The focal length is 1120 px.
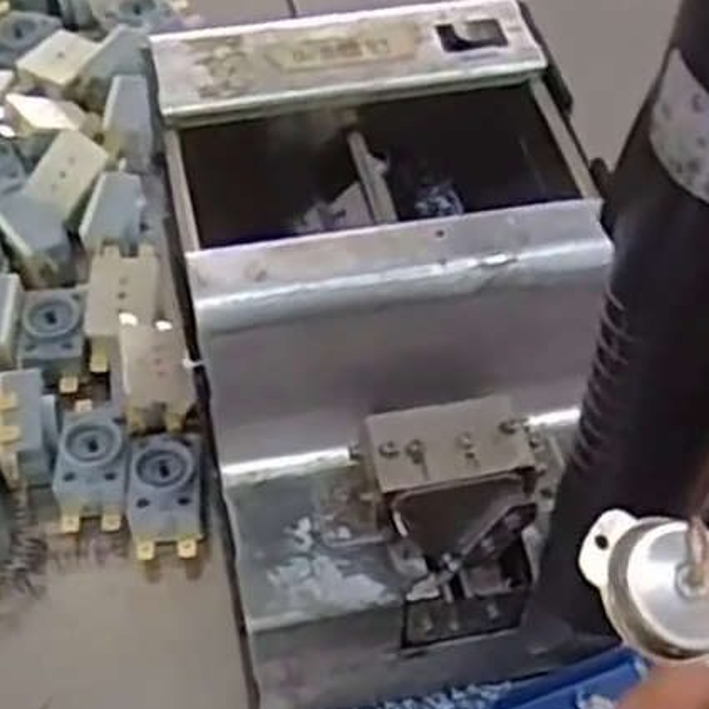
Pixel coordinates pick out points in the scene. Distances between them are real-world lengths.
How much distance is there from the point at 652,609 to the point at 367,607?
12.5 centimetres

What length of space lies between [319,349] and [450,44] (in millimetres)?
115

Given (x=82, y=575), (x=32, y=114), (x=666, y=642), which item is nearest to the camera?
(x=666, y=642)

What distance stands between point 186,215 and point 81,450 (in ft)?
0.428

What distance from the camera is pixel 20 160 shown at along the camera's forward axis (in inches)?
20.13

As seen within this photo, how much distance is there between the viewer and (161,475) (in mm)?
406

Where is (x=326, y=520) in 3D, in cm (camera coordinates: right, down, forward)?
(-0.8, 4.8, 32.2)

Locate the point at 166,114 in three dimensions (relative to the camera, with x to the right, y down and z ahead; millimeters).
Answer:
(-56, -71, 341)

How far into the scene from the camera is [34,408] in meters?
0.418

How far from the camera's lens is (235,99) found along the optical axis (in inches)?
13.59

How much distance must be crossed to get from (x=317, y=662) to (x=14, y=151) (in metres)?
0.297

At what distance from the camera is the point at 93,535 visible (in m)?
0.408

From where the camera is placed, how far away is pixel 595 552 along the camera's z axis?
0.205 m

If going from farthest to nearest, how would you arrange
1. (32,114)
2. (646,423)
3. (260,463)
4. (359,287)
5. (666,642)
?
(32,114)
(260,463)
(359,287)
(646,423)
(666,642)

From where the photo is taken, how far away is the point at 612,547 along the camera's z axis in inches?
8.09

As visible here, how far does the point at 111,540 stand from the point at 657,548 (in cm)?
25.4

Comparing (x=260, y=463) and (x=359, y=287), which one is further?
(x=260, y=463)

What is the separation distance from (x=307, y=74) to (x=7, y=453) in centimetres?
17.4

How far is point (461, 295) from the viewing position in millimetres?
303

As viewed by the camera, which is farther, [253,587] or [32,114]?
[32,114]

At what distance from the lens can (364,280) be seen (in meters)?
0.298

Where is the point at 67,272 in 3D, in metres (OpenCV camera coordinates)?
(-0.121, -0.034, 0.477)

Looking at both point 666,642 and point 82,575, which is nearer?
point 666,642
